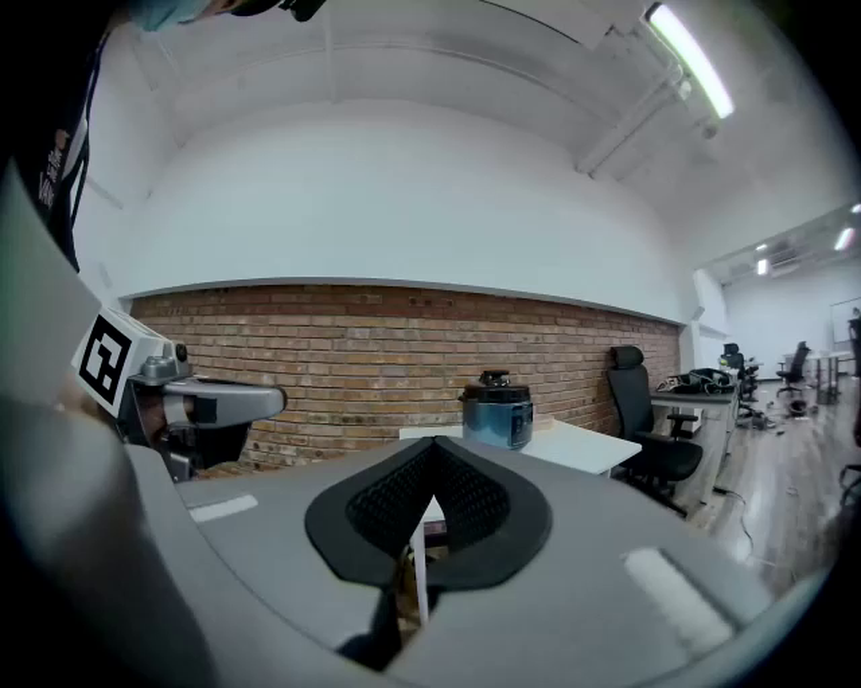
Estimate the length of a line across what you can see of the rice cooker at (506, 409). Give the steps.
Real size ≈ 23.5 cm
Endpoints: (463, 409), (532, 409)
Size in the image = 532 - 463 = 69 px
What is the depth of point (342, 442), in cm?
86.9
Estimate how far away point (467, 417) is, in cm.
70.8
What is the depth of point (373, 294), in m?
0.98
